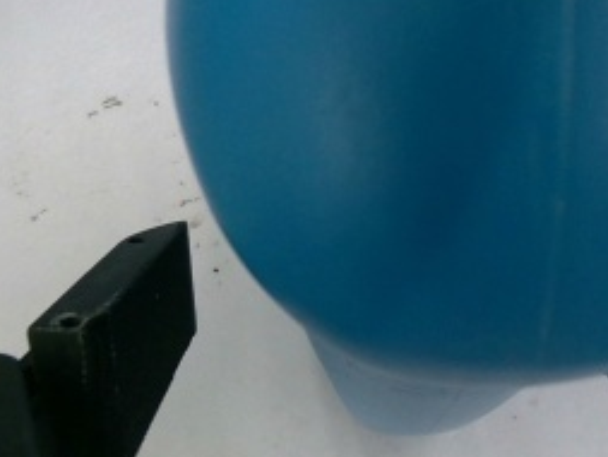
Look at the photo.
Along the camera's viewing axis, pixel column 22, row 374 is 2.7 inches out.
Looking at pixel column 573, row 422 and pixel column 80, row 152, the one further back is pixel column 80, row 152.
Comparing pixel column 80, row 135 with pixel column 301, row 376, the object at greater depth is pixel column 80, row 135.
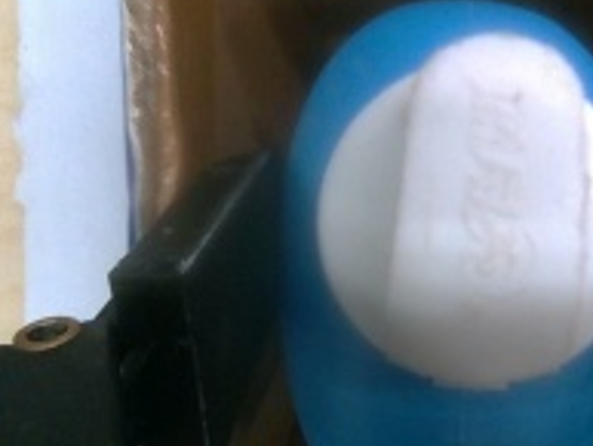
Along the camera's viewing axis, pixel column 149, row 1 is 4.6 inches out.
